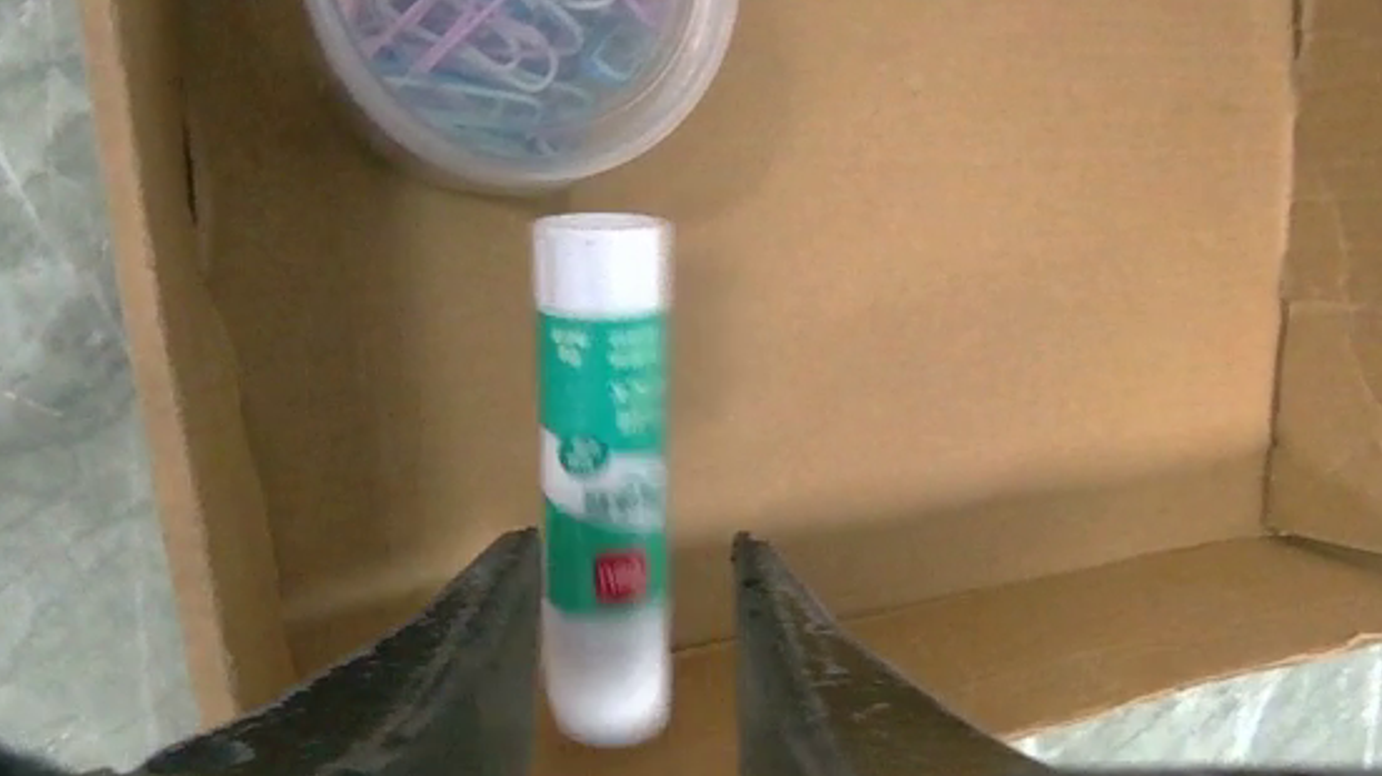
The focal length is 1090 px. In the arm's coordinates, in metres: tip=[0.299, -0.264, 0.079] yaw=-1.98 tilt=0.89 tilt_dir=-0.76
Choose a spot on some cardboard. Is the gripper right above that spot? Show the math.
Cardboard: pixel (1110, 173)
Going straight down, the gripper lands at: (627, 550)
Gap right in the image ≈ 0.136 m
Gap up in the image ≈ 0.071 m
Image right, in the arm's axes = (cos(yaw), sin(yaw)) = (cos(-1.98), sin(-1.98)) = (-0.398, -0.917)
Image up, in the arm's axes = (-sin(yaw), cos(yaw)) = (0.917, -0.398)
Move = gap right × image right + gap up × image up = 0.136 × (-0.398, -0.917) + 0.071 × (0.917, -0.398) = (0.011, -0.153) m
Target = tip + move = (0.299, -0.264) + (0.011, -0.153) = (0.310, -0.417) m
Distance to move = √(0.011² + (-0.153)²) = 0.153 m
Lined up (within 0.02 m)? 0.153 ≥ 0.02, so no
